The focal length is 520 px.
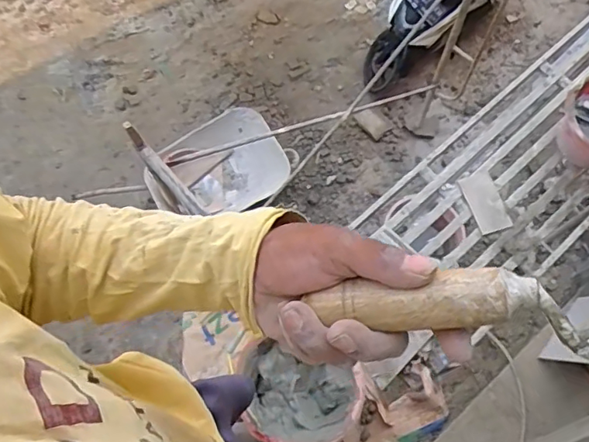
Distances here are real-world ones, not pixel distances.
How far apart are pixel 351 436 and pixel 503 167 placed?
0.919m

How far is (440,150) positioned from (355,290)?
1.391 metres

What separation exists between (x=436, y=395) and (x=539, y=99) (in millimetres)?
1026

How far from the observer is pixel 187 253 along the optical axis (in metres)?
0.357

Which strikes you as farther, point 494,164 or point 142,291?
point 494,164

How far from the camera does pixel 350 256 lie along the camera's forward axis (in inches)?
11.67

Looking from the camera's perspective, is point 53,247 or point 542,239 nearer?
point 53,247

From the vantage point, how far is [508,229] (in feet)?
4.985

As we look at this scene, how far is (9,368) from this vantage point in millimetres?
248

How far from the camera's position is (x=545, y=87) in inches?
66.39

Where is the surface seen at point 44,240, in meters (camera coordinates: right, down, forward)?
(-0.176, 0.014, 0.375)

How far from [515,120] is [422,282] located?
1.581 m

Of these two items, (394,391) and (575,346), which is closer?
(575,346)

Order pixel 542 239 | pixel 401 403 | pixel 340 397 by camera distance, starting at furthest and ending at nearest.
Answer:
1. pixel 542 239
2. pixel 401 403
3. pixel 340 397

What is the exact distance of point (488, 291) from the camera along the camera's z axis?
277 millimetres

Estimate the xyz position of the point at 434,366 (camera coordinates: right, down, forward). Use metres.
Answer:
(0.361, 0.375, 1.339)

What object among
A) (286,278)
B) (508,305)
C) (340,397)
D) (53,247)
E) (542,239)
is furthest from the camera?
(542,239)

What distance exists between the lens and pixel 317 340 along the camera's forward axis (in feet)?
0.993

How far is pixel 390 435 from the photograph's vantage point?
4.199ft

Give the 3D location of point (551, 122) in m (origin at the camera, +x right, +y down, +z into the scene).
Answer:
(0.816, -0.311, 1.636)

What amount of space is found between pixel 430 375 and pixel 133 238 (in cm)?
113.3

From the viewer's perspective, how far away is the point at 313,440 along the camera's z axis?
3.704 ft

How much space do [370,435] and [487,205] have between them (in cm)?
74.3
